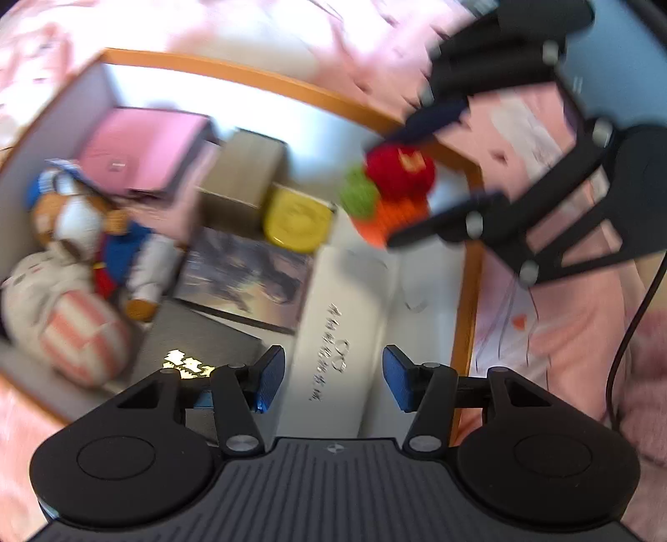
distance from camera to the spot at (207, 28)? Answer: 20.1 cm.
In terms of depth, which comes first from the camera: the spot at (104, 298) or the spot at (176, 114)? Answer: The spot at (104, 298).
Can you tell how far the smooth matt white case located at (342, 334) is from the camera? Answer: 19.4 cm.
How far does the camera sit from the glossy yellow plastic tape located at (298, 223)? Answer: 21.9 cm.
